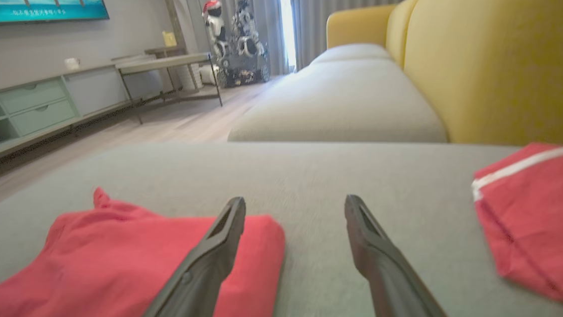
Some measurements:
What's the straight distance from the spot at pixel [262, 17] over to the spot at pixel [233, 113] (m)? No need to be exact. Looks like 2.08 m.
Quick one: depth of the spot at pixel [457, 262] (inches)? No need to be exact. Roughly 7 in from the viewpoint.
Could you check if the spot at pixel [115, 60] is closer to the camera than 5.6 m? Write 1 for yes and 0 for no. 1
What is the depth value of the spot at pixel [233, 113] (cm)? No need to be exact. Its depth is about 216 cm.
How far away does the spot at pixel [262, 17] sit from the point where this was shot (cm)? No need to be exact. Looks like 356 cm.
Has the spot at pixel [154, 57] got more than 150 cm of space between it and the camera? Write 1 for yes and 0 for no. 1
